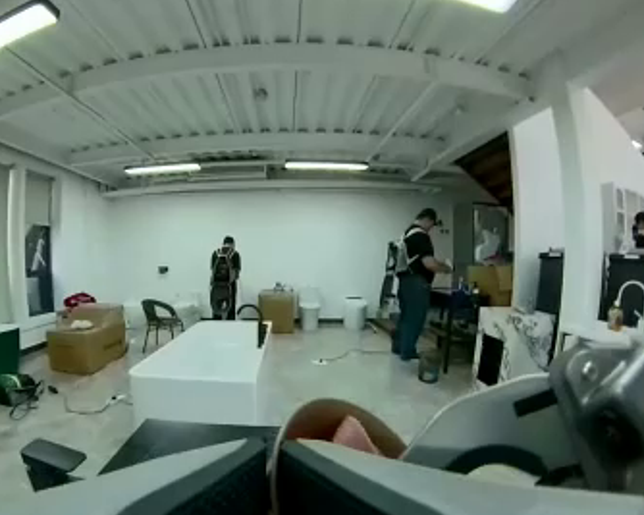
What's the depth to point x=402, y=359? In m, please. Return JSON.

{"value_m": 3.309}

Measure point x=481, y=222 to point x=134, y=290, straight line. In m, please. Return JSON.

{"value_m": 5.608}

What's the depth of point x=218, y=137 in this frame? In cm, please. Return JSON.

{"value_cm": 365.0}

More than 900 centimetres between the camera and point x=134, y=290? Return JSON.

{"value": false}

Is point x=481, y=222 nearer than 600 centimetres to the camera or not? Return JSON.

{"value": true}

